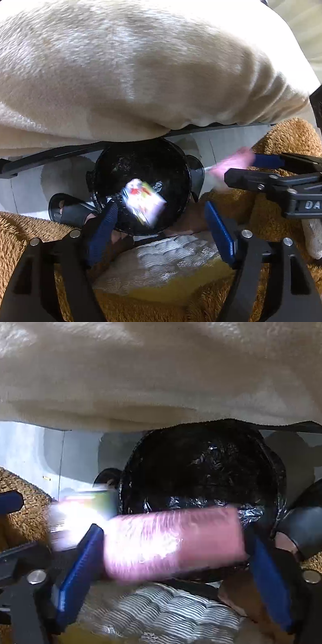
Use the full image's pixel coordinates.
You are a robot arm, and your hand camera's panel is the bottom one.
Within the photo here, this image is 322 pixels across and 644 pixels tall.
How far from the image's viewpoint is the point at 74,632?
0.762 ft

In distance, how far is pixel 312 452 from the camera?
1.319 ft

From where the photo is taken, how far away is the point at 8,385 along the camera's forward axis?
0.113m

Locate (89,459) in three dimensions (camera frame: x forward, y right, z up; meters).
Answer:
(0.625, -0.186, 0.058)

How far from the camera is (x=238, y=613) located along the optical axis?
12.58 inches

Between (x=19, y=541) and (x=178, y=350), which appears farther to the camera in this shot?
(x=19, y=541)

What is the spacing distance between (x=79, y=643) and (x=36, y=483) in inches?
24.23

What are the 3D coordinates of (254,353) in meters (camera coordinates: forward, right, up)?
(0.066, 0.029, 0.040)

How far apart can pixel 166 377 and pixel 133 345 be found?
1.04 inches

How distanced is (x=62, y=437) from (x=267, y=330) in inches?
27.39

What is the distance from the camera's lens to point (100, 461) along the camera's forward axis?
1.995ft

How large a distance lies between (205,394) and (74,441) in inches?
23.51

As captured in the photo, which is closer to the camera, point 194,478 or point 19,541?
point 19,541

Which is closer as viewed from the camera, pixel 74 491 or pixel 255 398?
pixel 255 398

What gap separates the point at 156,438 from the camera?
1.293ft

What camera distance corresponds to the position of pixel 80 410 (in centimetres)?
15.2

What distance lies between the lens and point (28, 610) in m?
0.059
